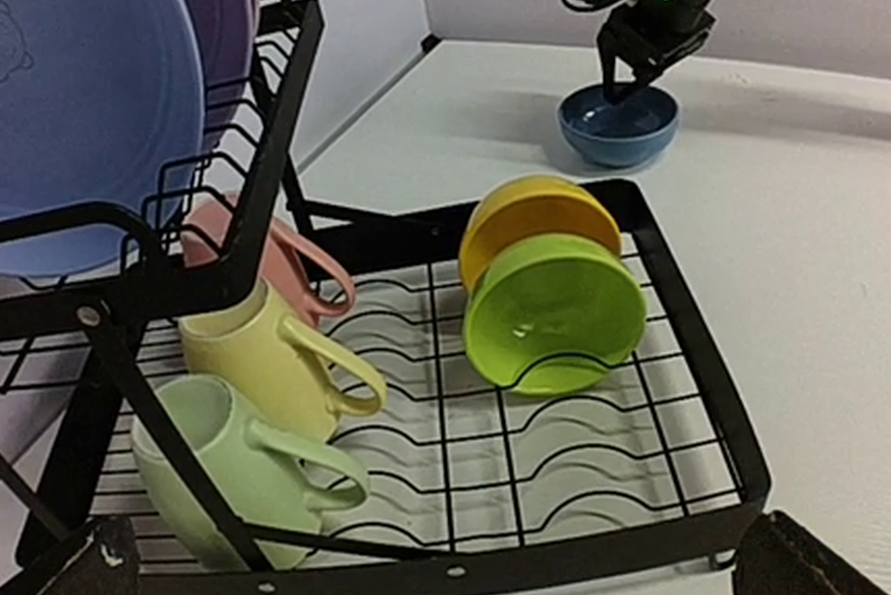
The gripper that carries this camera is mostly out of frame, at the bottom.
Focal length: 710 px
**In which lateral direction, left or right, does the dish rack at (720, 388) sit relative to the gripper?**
right

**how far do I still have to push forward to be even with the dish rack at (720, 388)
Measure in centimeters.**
22.3cm

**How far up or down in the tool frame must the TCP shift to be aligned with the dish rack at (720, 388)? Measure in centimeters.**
15.8cm down

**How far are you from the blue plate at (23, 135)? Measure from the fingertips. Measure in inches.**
9.8in

